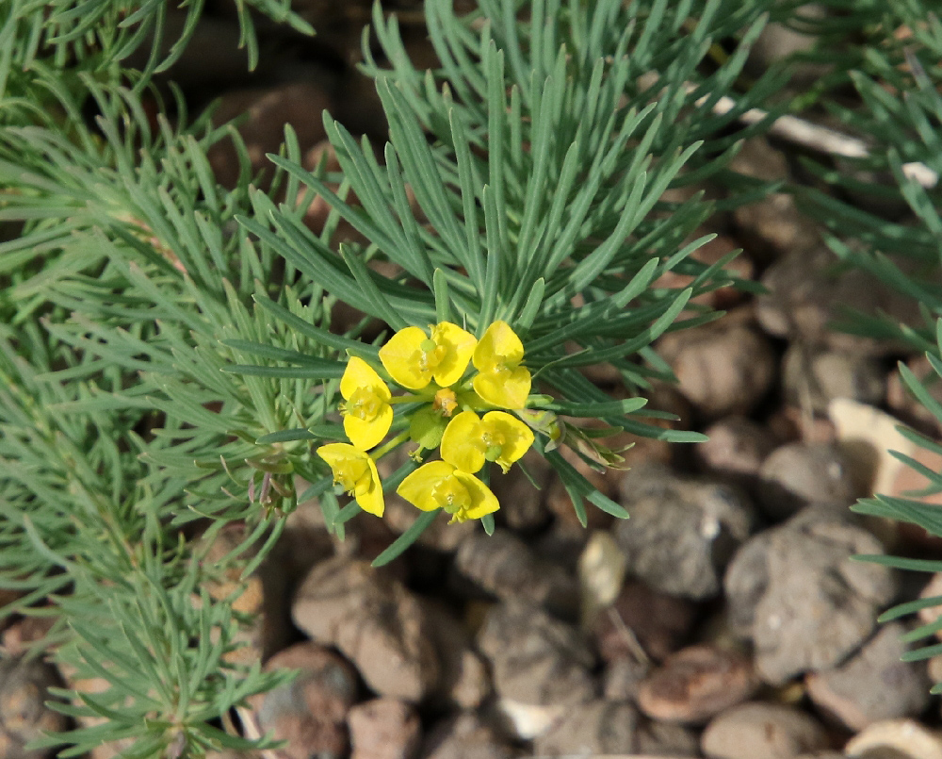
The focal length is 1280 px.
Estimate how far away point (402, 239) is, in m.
0.161
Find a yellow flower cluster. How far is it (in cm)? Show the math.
Pixel: (436, 416)
Edges: (344, 489), (523, 348)
Apparent size = sqrt((523 - 344)^2 + (489 - 348)^2) = 228 px
Actual size: about 2.7 cm
Depth = focal length * actual size / apparent size = 1280 * 2.7 / 228 = 15.2 cm
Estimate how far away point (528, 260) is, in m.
0.165
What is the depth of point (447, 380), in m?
0.151
